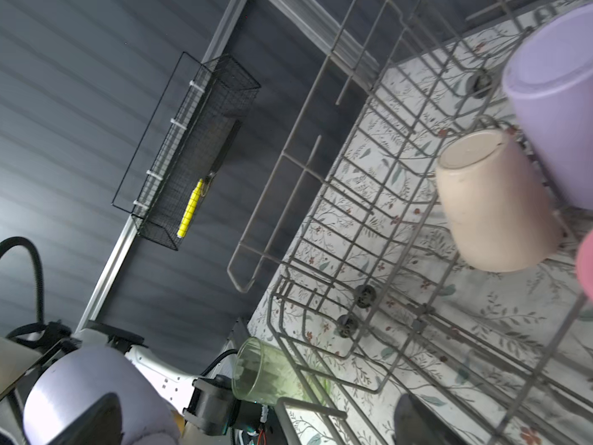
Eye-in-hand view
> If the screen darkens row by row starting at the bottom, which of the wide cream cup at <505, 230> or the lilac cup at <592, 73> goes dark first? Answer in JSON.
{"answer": "the wide cream cup"}
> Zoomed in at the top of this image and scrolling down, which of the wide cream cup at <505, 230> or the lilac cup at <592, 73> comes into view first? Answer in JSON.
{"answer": "the lilac cup"}
